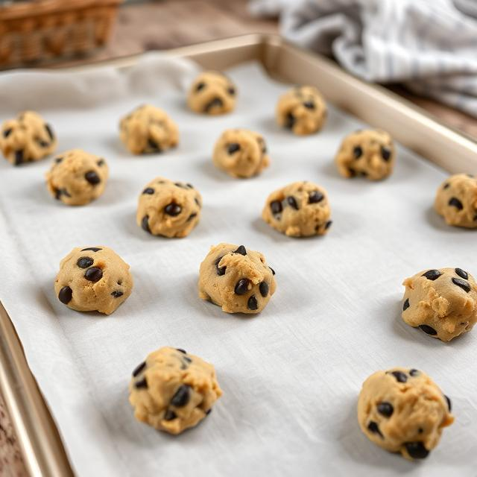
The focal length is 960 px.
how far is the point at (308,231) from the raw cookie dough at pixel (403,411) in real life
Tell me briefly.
Roughly 15.4 cm.

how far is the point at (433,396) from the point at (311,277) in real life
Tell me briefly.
Roughly 12.0 cm.

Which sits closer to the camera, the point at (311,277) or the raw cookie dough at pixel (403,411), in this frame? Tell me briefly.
The raw cookie dough at pixel (403,411), I think.

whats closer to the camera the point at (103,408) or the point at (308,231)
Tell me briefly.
the point at (103,408)

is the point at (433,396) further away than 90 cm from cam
Nope

